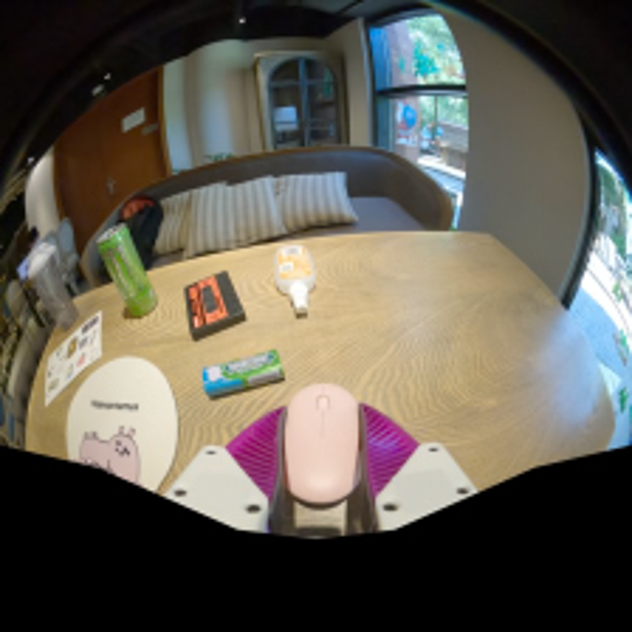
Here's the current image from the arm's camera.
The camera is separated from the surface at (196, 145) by 1.911 meters.
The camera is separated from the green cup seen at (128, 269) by 0.278 meters.
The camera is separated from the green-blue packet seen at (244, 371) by 0.229 meters.
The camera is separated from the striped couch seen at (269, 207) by 0.992 meters.
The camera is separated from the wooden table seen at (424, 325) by 0.288 meters.
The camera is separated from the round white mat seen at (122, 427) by 0.191 meters.
